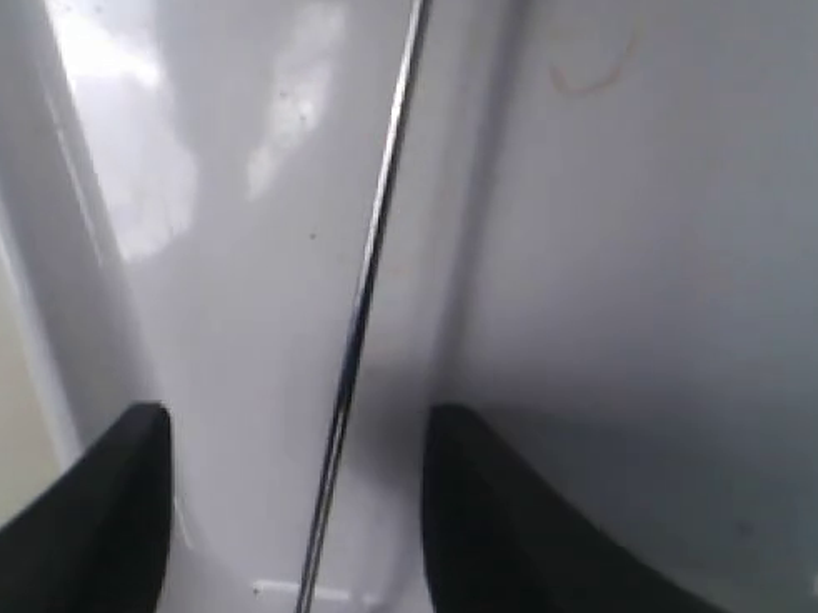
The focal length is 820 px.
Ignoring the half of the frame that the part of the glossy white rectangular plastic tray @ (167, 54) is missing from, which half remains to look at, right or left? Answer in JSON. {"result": "left"}
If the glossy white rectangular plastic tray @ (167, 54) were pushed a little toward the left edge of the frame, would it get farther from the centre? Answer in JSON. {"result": "yes"}
